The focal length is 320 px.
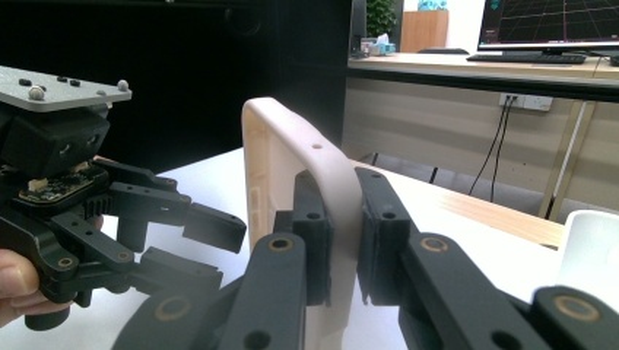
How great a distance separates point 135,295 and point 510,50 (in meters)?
1.790

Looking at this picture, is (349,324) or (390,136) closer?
(349,324)

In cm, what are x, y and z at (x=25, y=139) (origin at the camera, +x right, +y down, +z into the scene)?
(-14.2, -1.8, 15.8)

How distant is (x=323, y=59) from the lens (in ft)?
4.651

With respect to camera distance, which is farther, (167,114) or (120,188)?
(167,114)

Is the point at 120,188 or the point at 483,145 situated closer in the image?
the point at 120,188

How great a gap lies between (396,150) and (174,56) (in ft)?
3.791

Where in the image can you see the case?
(292, 168)

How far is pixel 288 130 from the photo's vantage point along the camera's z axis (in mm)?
118

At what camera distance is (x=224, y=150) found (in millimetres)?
1622

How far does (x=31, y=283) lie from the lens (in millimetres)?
143

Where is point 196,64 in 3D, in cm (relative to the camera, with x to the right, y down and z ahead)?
(-49.9, -48.5, 140.1)

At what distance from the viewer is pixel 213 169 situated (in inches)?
22.64

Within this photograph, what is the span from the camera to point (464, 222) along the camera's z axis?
0.395 m

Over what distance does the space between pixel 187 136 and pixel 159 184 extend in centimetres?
134.1

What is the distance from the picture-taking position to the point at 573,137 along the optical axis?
116.3cm

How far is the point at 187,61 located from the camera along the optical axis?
1.370 metres

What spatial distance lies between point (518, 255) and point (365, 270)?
0.331 meters
